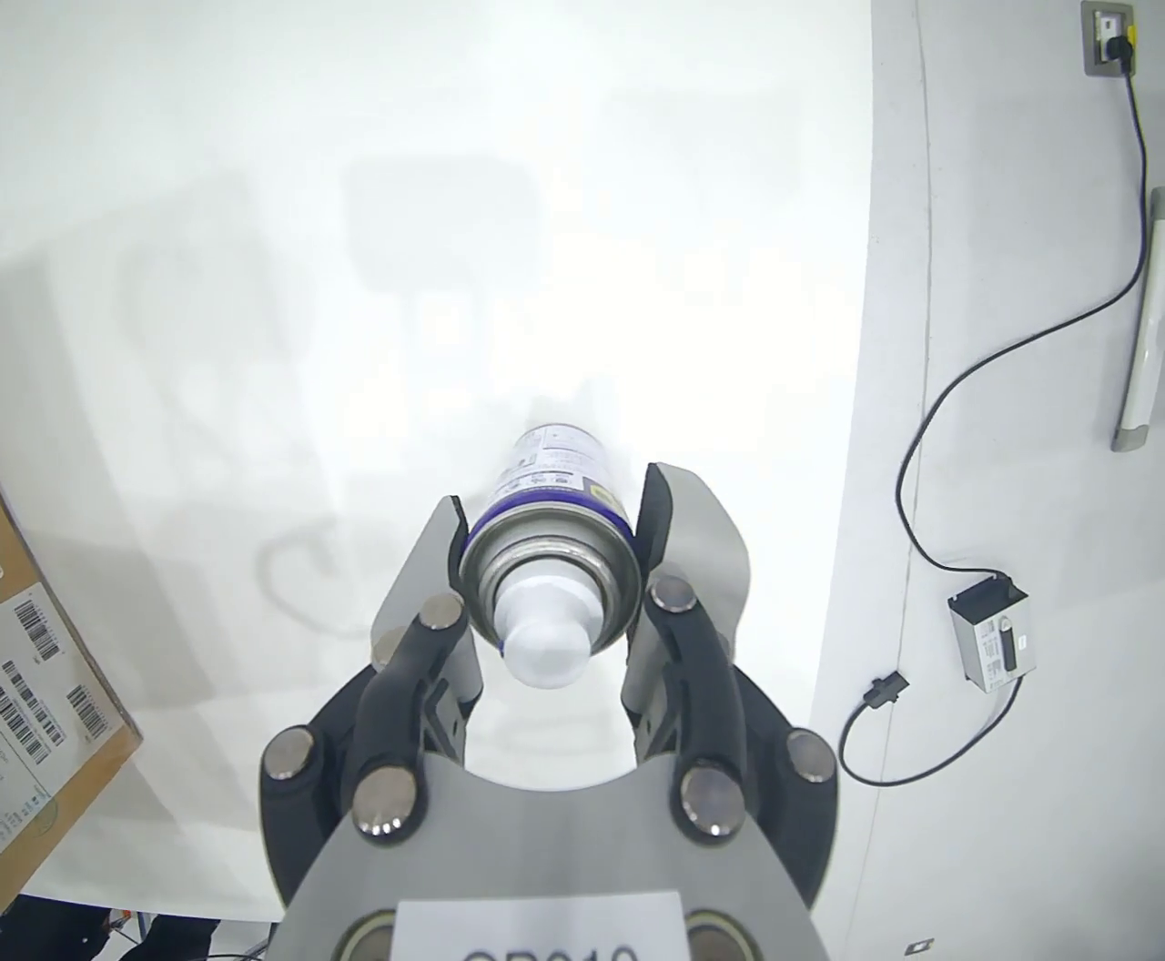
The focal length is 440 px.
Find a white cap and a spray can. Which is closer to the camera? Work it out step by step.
White cap: pixel (543, 627), depth ≈ 7.7 cm
Spray can: pixel (556, 474), depth ≈ 10.8 cm
Depths: 7.7 < 10.8
Answer: white cap
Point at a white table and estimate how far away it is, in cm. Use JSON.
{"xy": [455, 227], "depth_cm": 15.7}
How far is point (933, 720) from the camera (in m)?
1.009
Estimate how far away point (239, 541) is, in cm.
20.0
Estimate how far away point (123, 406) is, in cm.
17.7
